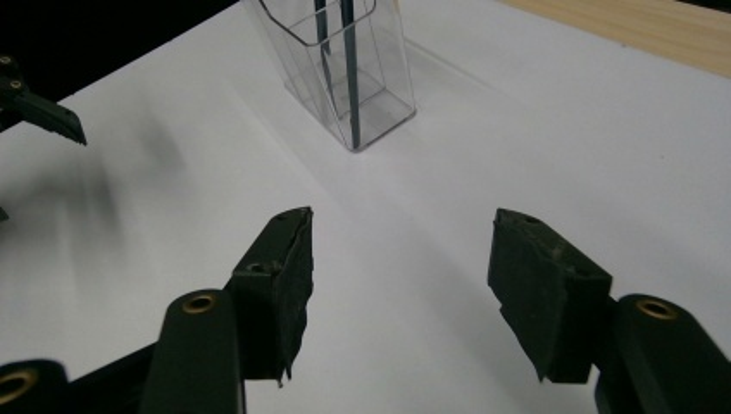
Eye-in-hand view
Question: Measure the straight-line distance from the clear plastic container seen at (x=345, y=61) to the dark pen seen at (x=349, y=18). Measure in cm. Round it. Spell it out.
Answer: Four centimetres

